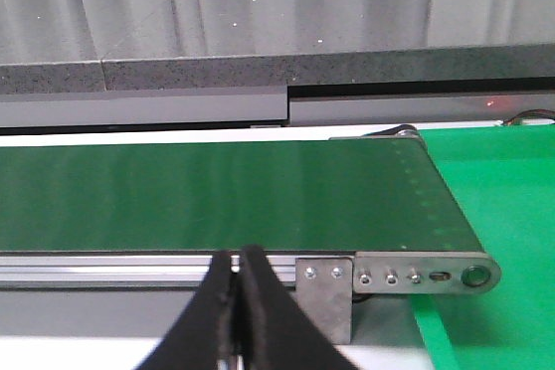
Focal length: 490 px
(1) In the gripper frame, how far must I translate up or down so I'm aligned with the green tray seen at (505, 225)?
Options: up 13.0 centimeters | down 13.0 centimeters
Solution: down 13.0 centimeters
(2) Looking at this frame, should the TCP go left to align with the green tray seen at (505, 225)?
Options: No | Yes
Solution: No
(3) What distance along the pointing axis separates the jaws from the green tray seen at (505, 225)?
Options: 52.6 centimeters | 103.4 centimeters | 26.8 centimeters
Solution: 26.8 centimeters
